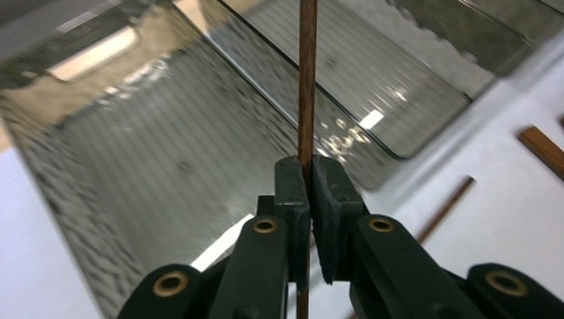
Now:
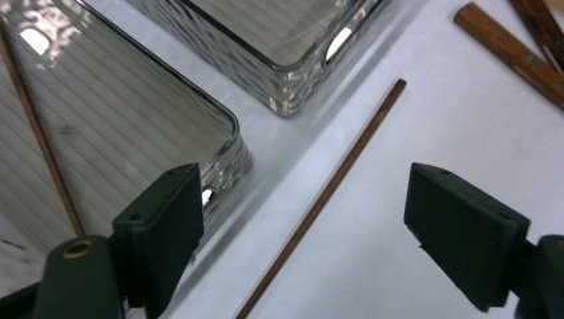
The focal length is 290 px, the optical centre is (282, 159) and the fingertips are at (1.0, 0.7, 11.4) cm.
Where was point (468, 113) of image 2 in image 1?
[529, 217]
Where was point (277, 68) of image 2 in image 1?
[393, 155]
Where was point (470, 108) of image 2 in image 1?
[531, 212]
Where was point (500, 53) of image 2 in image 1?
[557, 170]
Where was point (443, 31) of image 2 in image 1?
[507, 143]
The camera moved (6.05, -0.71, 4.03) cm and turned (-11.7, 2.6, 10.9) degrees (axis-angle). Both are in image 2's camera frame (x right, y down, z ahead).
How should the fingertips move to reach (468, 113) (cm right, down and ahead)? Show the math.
Same point in image 1: (529, 217)
Lens distortion: small
Without the rotation = (529, 217) rotated by (11.7, -2.6, -10.9) degrees = (507, 112)
Shift in x = 507 − 468 = 39 px
Pixels from centre = 507 − 282 = 225 px
Depth = (focal length × move right − pixels from centre × move ahead) ÷ shift = (290 × 6.05 − 225 × 4.03) ÷ 39 = (1754.5 − 906.75) ÷ 39 = 847.75 ÷ 39 = 21.7 cm
Right of the camera ≈ 14.2 cm
Down from the camera ≈ -3.5 cm
From the fingertips = (right, down, depth) − fingertips = (14.2, -3.5, 21.7) − (1.0, 0.7, 11.4) = (13.2, -4.2, 10.3) cm
Between the fingers? no
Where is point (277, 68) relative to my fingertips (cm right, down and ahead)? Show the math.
Same point in image 1: (393, 155)
Lens distortion: small
Without the rotation = (393, 155) rotated by (11.7, -2.6, -10.9) degrees = (373, 75)
Shift in x = 373 − 277 = 96 px
Pixels from centre = 373 − 282 = 91 px
Depth = (focal length × move right − pixels from centre × move ahead) ÷ shift = (290 × 6.05 − 91 × 4.03) ÷ 96 = (1754.5 − 366.73) ÷ 96 = 1387.77 ÷ 96 = 14.5 cm
Right of the camera = (x − centre x) × depth ÷ focal length = (277 − 282) × 14.5 ÷ 290 = -0.2 cm
Down from the camera = (y − centre y) × depth ÷ focal length = (68 − 159) × 14.5 ÷ 290 = -4.5 cm
From the fingertips = (right, down, depth) − fingertips = (-0.2, -4.5, 14.5) − (1.0, 0.7, 11.4) = (-1.2, -5.2, 3.1) cm
Between the fingers? no
